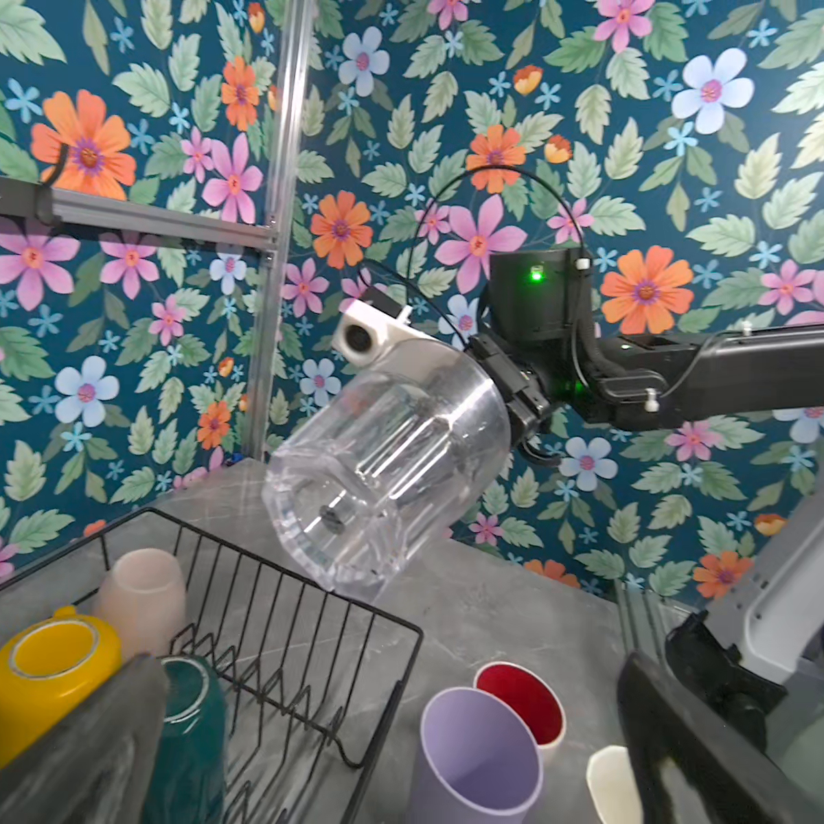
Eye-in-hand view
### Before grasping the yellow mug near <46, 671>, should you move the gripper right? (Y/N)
N

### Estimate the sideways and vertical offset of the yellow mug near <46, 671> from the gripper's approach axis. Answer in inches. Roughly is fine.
Left: 9 inches, down: 8 inches

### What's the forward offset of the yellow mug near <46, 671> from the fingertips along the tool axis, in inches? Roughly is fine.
Approximately 6 inches

